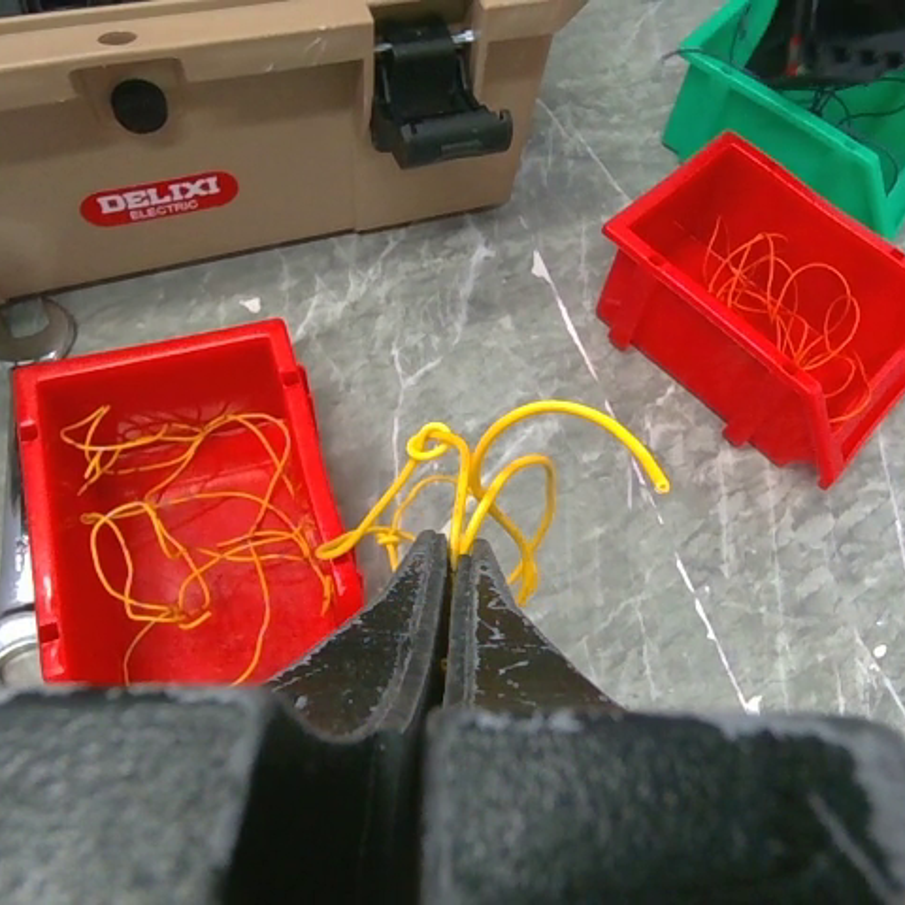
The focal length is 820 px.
the red bin near (732, 197), width
=> 0.130 metres.
Along whichever side is longest, how long is the red bin near (732, 197)?
=> 0.184 metres.
I want to know how far the red oval badge near (127, 206) is from the wrench near (4, 640).
=> 0.221 metres.
